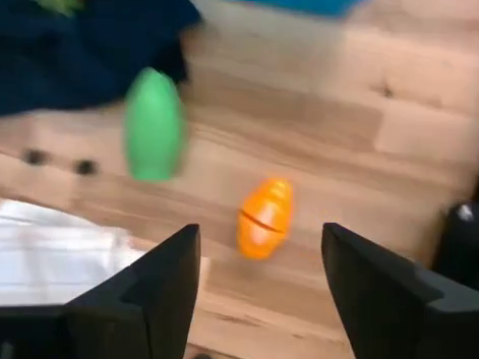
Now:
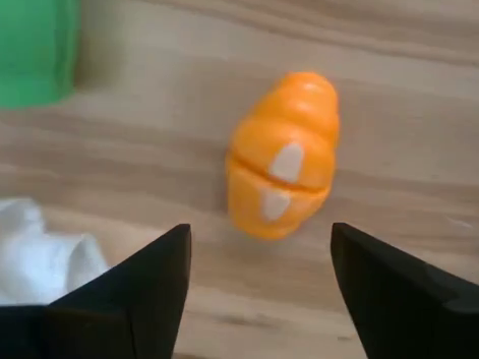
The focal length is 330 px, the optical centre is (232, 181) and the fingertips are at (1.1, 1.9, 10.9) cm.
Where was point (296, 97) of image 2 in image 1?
[269, 187]
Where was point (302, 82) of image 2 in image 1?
[272, 182]
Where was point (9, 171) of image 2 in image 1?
[119, 213]
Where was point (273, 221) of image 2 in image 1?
[258, 245]
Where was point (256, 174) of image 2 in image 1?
[252, 220]
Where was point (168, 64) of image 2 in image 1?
[213, 168]
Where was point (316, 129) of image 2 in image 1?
[281, 202]
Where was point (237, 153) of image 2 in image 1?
[243, 209]
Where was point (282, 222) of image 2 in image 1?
[263, 247]
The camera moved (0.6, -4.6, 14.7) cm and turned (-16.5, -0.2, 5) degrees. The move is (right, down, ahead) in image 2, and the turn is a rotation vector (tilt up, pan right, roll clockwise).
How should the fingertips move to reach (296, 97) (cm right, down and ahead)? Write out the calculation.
Same point in image 1: (269, 187)
Lens distortion: small, but the shift is too small to rely on once the turn is undone
Depth ≈ 11.8 cm
Right of the camera = (x - centre x) × depth / focal length = (296 - 232) × 11.8 / 330 = 2.3 cm
Down from the camera = (y - centre y) × depth / focal length = (97 - 181) × 11.8 / 330 = -3.0 cm
From the fingertips = (right, down, depth) - fingertips = (2.3, -3.0, 11.8) - (1.1, 1.9, 10.9) = (1.2, -4.9, 0.9) cm
If I closed now, would that point be between the fingertips? no
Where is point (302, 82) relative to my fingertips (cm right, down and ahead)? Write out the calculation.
Same point in image 1: (272, 182)
Lens distortion: small
Corrected for the turn = (272, 182) rotated by (16.5, 0.2, -5) degrees = (271, 81)
Parallax in x = 271 - 302 = -31 px
Pixels from centre = 271 - 232 = 39 px
Depth = (focal length × move right - pixels from centre × move ahead) / parallax = (330 × 0.6 - 39 × 14.7) / (-31) = (198 - 573.3) / (-31) = -375.3 / (-31) = 12.1 cm
Right of the camera = (x - centre x) × depth / focal length = (302 - 232) × 12.1 / 330 = 2.6 cm
Down from the camera = (y - centre y) × depth / focal length = (82 - 181) × 12.1 / 330 = -3.6 cm
From the fingertips = (right, down, depth) - fingertips = (2.6, -3.6, 12.1) - (1.1, 1.9, 10.9) = (1.5, -5.5, 1.2) cm
If I closed now, would that point be between the fingertips? no
